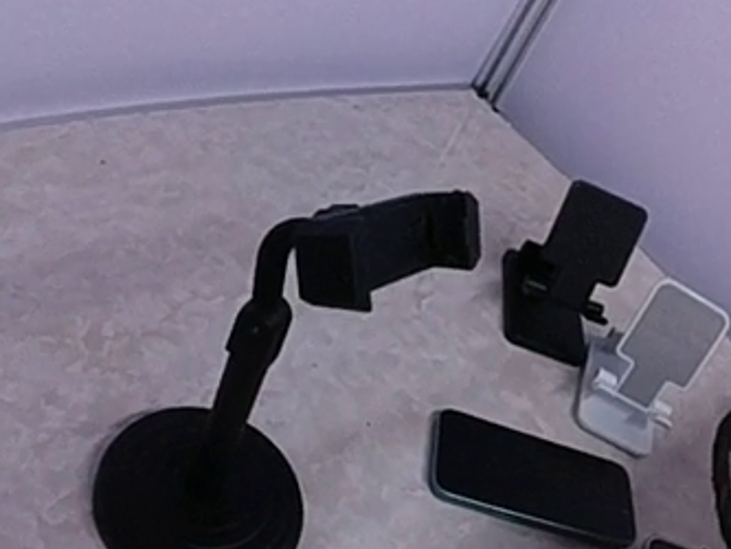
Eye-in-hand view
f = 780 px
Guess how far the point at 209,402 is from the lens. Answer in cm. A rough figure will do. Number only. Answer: 45
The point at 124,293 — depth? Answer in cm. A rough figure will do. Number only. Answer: 49
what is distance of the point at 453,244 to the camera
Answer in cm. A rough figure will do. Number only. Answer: 28
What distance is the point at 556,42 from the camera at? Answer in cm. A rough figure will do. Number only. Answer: 90
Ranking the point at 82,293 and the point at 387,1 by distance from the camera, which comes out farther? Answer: point at 387,1
